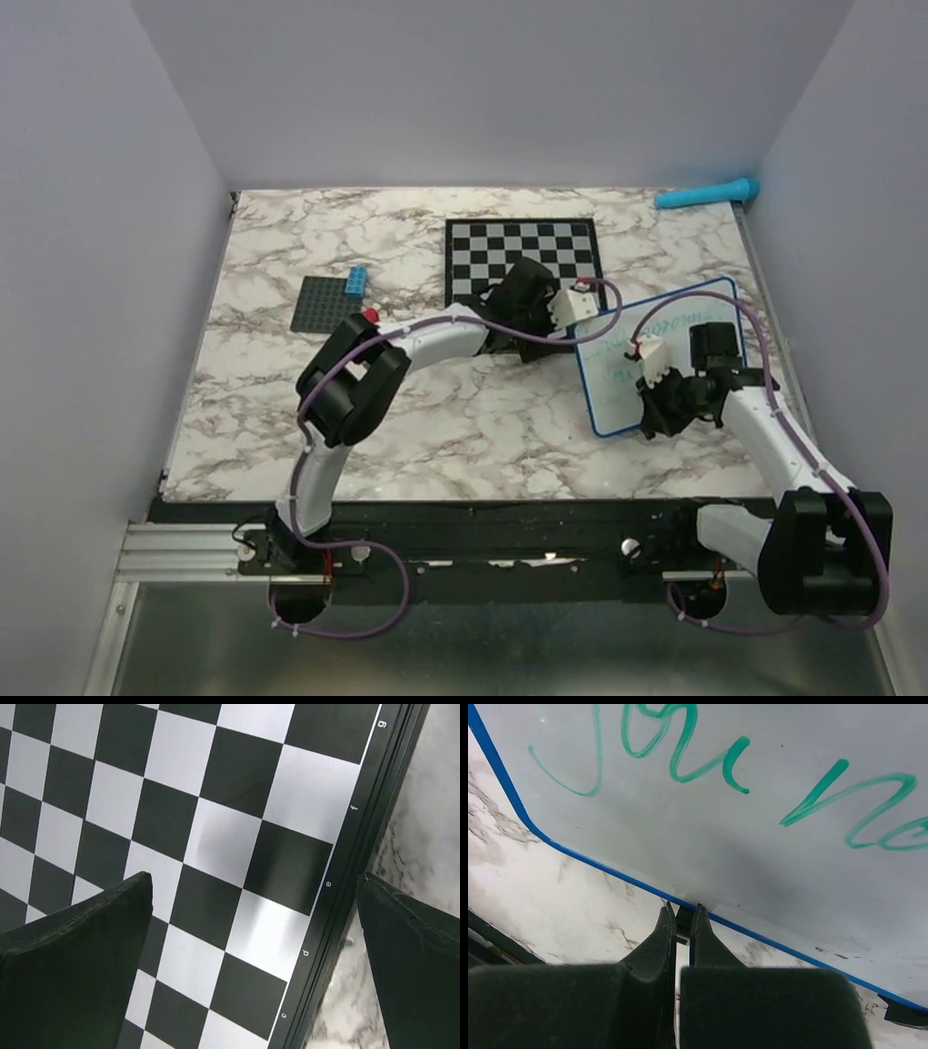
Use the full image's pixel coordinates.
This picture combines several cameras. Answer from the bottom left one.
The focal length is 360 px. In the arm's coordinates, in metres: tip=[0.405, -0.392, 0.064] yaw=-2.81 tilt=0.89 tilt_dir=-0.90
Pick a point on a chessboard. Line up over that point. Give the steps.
Chessboard: at (158, 795)
Going straight down, the gripper lands at: (280, 870)
Error right in the image ≈ -0.069 m
Error up in the image ≈ 0.039 m
Image right, in the arm's axes = (cos(yaw), sin(yaw)) = (cos(-2.81), sin(-2.81)) = (-0.946, -0.326)
Image up, in the arm's axes = (-sin(yaw), cos(yaw)) = (0.326, -0.946)
Move = error right × image right + error up × image up = -0.069 × (-0.946, -0.326) + 0.039 × (0.326, -0.946) = (0.078, -0.014) m
Target = tip + move = (0.405, -0.392) + (0.078, -0.014) = (0.483, -0.406) m
Length of the move = √(0.078² + (-0.014)²) = 0.079 m
Lined up already (within 0.02 m)? 0.079 ≥ 0.02, so no
